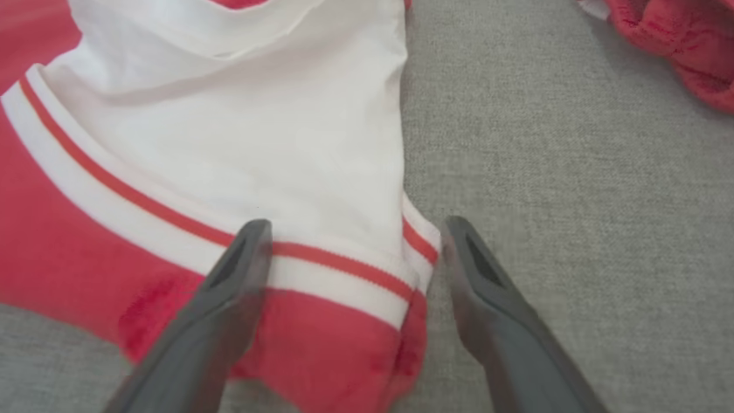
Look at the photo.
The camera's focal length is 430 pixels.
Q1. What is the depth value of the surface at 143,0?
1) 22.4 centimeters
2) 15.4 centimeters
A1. 2

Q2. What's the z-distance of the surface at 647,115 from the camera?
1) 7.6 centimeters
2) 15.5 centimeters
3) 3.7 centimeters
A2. 2

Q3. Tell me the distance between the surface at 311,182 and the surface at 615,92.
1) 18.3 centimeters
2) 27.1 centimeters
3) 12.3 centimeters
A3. 3

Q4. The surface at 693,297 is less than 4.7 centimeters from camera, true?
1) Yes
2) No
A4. 2

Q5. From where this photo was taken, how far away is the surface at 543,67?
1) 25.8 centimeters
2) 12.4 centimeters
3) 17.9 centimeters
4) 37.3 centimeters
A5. 3

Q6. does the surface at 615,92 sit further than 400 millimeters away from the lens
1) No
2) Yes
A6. 1

